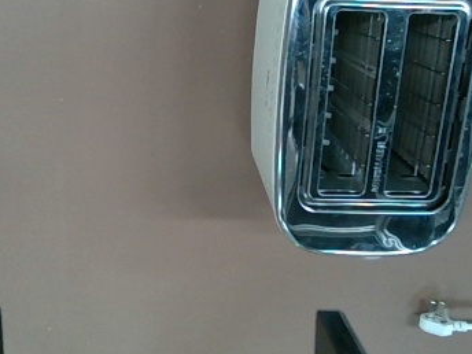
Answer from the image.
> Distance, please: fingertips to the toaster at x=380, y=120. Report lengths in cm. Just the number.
28
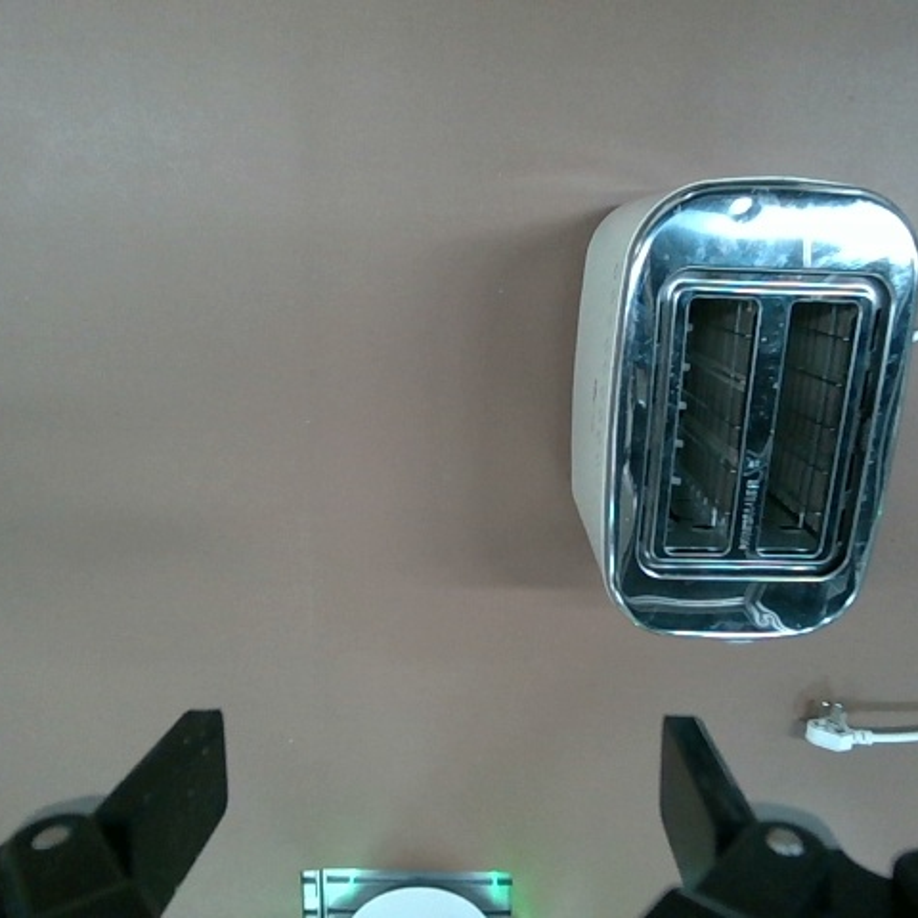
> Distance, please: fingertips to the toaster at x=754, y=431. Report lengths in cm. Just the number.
28
